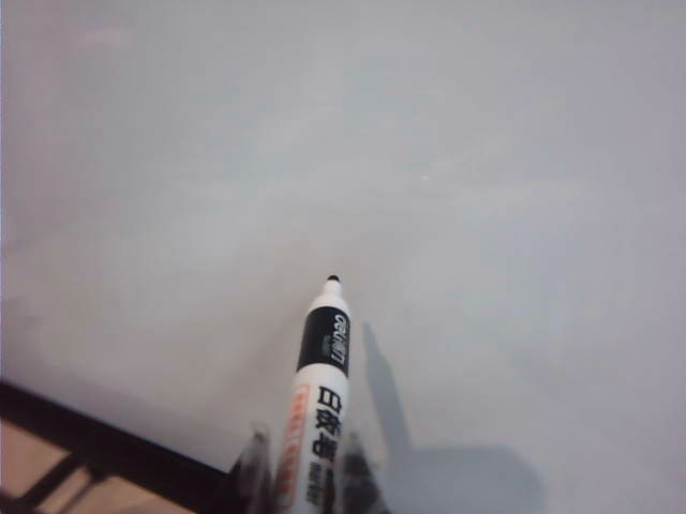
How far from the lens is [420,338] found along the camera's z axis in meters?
0.238

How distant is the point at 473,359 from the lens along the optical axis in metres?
0.227
